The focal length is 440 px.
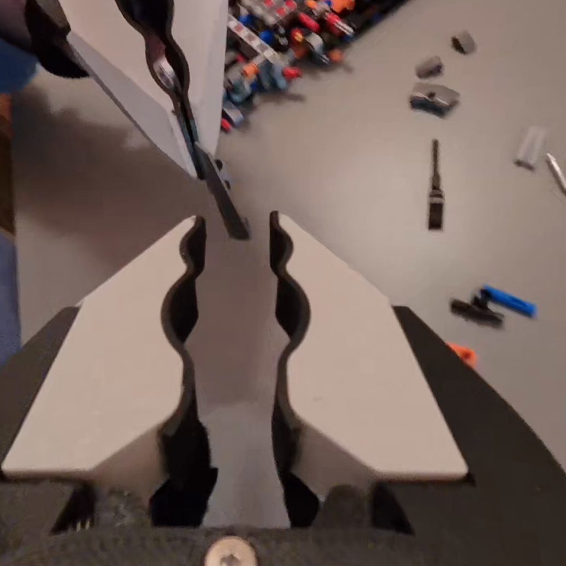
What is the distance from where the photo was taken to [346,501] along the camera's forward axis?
0.202 ft

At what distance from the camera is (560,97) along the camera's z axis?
0.264 meters

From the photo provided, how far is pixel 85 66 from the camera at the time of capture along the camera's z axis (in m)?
0.150

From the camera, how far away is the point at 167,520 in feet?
0.720

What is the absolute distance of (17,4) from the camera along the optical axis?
22.2 centimetres

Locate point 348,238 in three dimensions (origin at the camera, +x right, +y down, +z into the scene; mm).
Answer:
(35, -27, 259)

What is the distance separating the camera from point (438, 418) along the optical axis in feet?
0.247

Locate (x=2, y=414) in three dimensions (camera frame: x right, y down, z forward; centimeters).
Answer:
(-4.5, 2.1, 6.6)

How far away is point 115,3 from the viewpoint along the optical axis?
0.143m

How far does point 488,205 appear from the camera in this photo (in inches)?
9.81

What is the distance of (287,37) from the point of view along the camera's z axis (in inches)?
11.90

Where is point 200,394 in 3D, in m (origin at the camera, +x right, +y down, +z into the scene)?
(-0.047, 0.060, 0.242)
